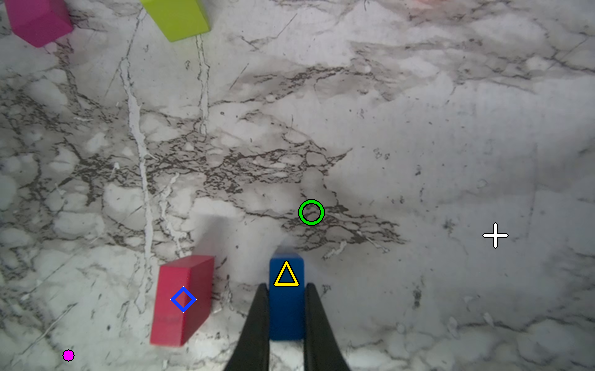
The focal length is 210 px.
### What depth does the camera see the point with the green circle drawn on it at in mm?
123 mm.

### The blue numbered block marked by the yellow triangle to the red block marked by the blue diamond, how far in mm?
46 mm.

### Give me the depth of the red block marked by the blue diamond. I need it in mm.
90 mm.

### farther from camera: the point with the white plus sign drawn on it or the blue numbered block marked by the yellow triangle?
The point with the white plus sign drawn on it.

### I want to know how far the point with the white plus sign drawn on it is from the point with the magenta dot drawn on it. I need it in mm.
247 mm.

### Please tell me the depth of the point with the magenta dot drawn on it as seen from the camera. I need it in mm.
117 mm.

